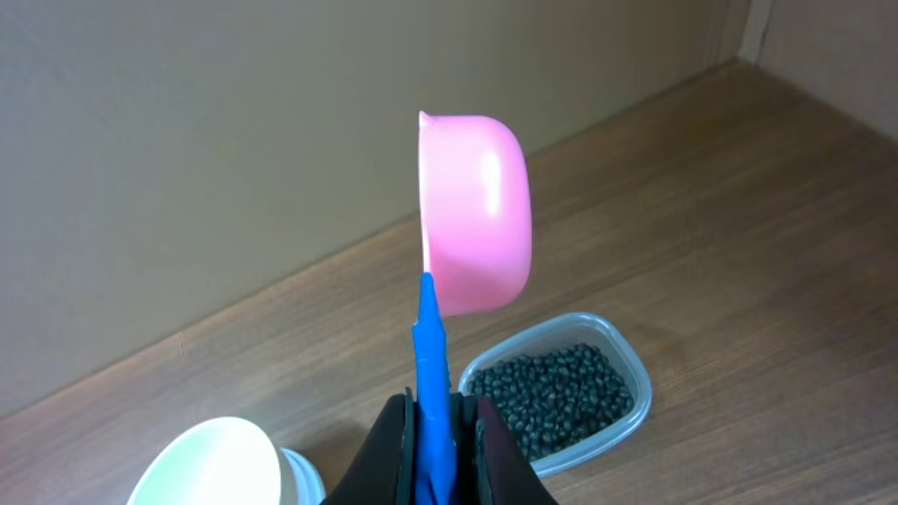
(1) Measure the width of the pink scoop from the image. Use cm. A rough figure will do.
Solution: 3
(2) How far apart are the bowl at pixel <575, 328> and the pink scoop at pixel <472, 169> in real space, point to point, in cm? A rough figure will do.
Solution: 34
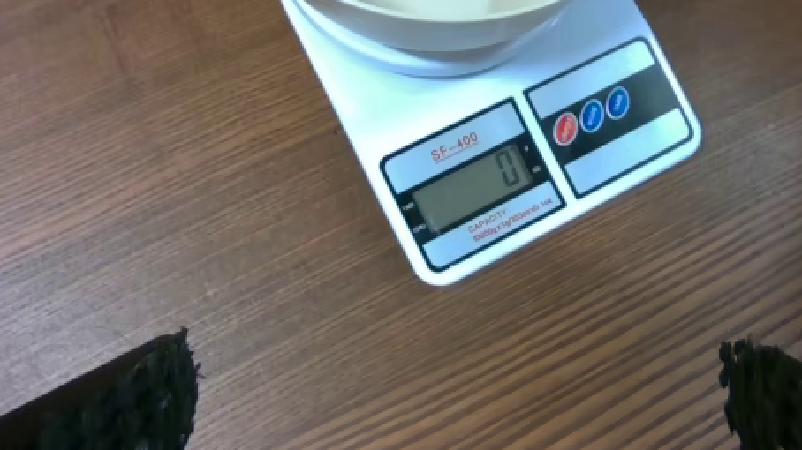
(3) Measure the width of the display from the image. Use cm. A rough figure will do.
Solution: 2
